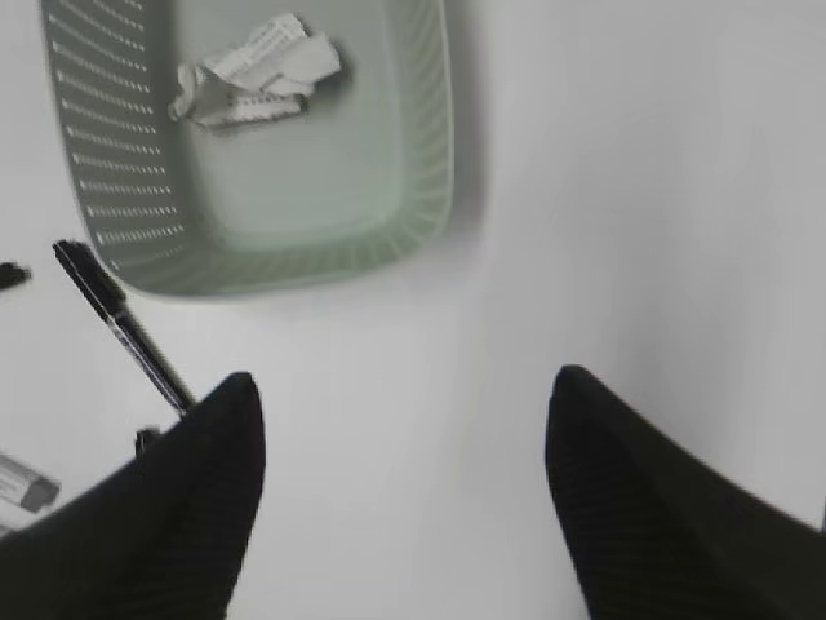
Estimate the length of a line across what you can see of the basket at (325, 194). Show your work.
Real size ≈ 15.2 cm
Edges: (65, 147), (452, 147)
Apparent size = 452 − 65 = 387 px
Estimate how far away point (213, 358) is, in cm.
34.4
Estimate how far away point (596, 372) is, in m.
0.354
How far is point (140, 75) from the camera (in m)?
0.300
